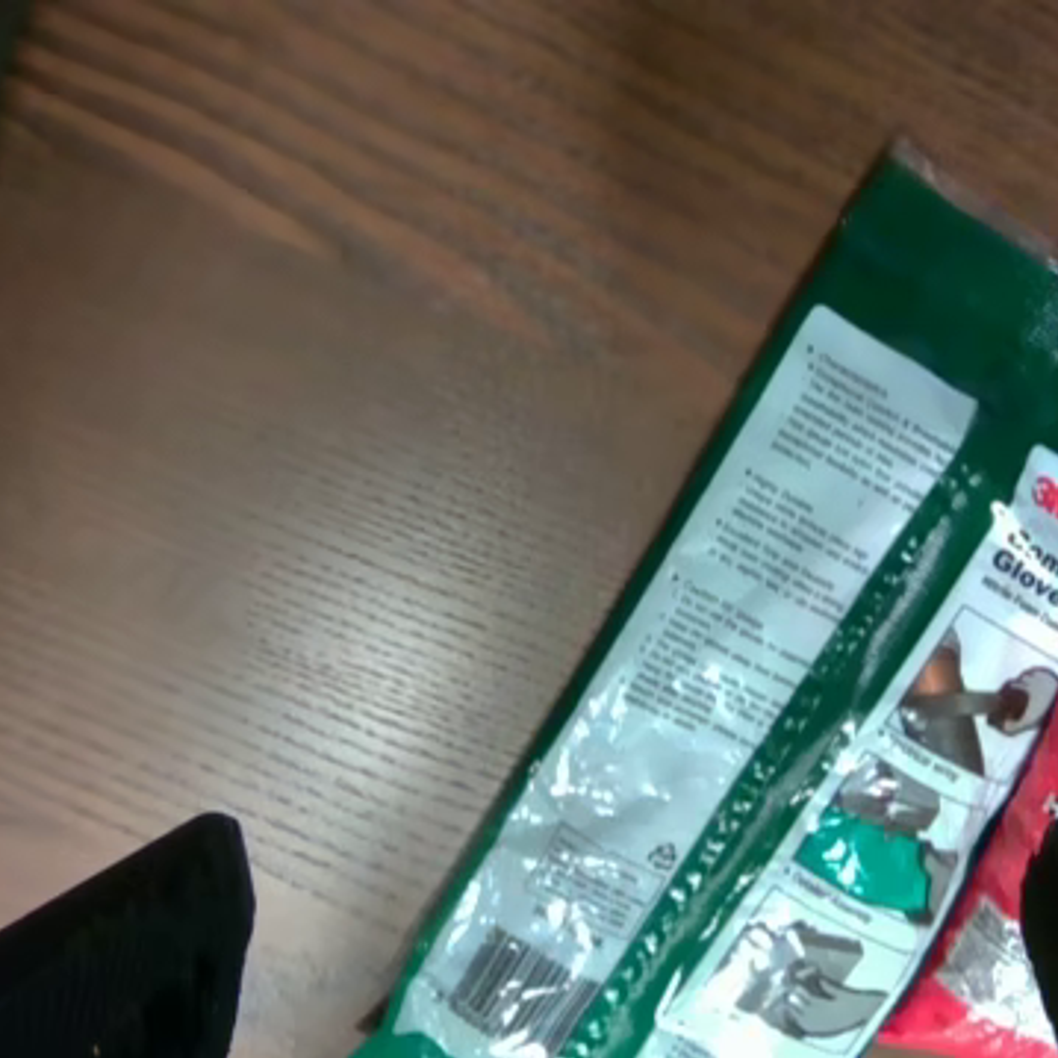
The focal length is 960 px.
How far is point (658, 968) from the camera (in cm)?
27.6
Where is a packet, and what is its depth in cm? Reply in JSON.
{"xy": [982, 443], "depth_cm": 25.1}
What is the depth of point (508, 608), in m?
0.27
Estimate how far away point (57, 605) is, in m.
0.26
